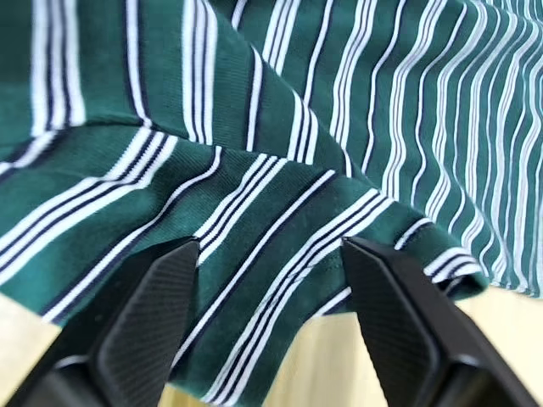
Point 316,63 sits 5 in from the camera.
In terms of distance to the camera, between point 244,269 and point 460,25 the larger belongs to point 460,25.
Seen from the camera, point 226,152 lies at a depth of 4 in.
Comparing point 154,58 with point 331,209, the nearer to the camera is point 154,58.
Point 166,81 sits 4 in from the camera.
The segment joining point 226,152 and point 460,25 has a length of 7 in.
